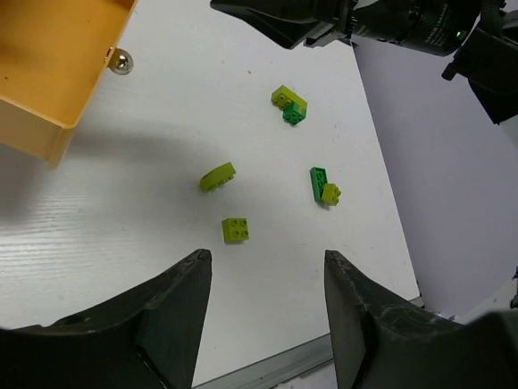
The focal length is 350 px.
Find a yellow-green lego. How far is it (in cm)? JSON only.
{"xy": [223, 173], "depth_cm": 49.9}
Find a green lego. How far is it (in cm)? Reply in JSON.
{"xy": [235, 227], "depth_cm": 50.5}
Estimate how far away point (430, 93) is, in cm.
84.4
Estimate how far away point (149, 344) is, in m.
0.081
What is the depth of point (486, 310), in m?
0.434
